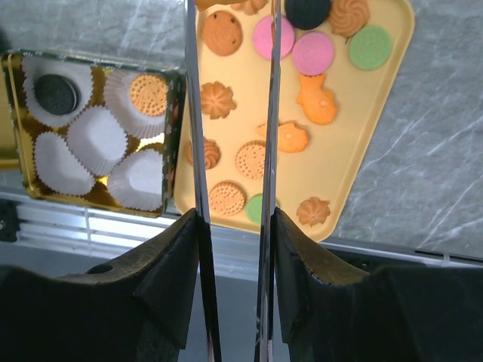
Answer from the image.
- From the camera's spot, on which side of the golden round cookie at (148, 88) should I tell someone to look for the black cookie at (56, 93), right or left?
A: left B: right
- A
- If the photo were rotated 180 degrees, would the orange cookie at (222, 35) be to the right or left of the black cookie at (56, 93)?
A: left B: right
- A
- If the arm picks up objects in order from the right of the image to the left, which does it grab first, the orange cookie at (222, 35) or the golden round cookie at (148, 88)?
A: the golden round cookie B: the orange cookie
- B
